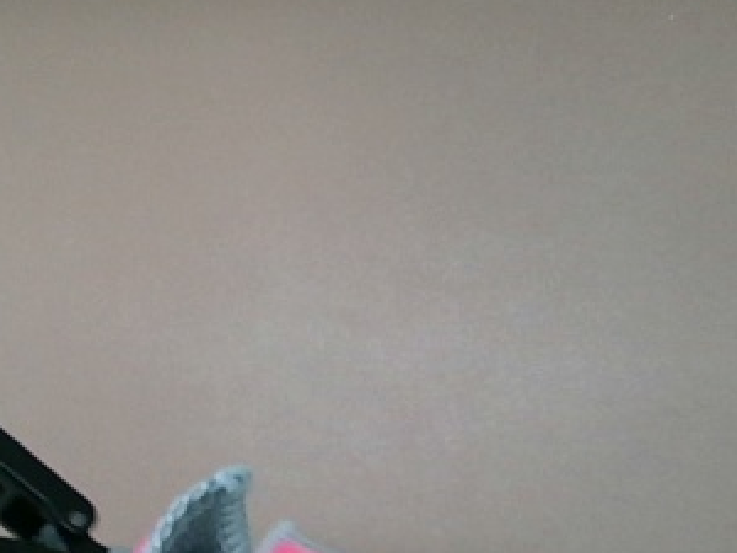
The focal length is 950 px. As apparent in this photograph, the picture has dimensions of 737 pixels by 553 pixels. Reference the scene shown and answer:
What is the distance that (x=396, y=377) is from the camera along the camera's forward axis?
47.9 cm

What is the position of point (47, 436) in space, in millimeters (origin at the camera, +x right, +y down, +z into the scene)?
(-179, 89, 510)

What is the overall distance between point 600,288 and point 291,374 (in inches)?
6.15

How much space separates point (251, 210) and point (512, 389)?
168 mm

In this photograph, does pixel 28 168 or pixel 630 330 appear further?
pixel 28 168

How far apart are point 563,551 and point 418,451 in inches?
3.20

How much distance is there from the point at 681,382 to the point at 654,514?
0.202 ft

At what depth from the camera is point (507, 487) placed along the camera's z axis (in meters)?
0.454

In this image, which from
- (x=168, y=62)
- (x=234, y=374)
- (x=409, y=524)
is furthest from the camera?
(x=168, y=62)

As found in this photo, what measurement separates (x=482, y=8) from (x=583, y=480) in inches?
9.69

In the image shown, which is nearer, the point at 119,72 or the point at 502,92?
the point at 502,92

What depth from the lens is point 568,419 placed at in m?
0.457

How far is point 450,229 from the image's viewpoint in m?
0.494

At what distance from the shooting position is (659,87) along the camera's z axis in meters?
0.491

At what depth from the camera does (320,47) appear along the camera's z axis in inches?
21.08

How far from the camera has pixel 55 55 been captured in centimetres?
57.4

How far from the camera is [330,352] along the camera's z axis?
489 mm

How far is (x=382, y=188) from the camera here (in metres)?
0.507

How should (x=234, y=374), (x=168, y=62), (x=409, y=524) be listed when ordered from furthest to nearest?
1. (x=168, y=62)
2. (x=234, y=374)
3. (x=409, y=524)

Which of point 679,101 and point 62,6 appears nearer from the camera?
point 679,101

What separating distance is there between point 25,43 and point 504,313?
337 millimetres

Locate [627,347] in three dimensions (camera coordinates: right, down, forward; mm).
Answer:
(119, 34, 461)

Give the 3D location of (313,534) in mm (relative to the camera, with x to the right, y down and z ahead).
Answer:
(-27, 129, 466)
